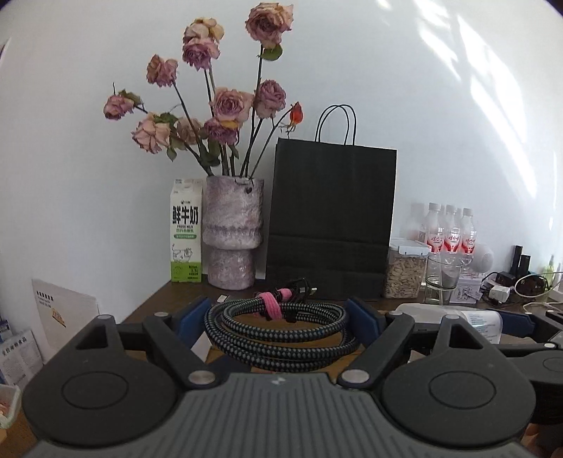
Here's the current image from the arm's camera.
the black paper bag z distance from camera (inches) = 20.3
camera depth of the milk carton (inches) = 21.4
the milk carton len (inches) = 9.1
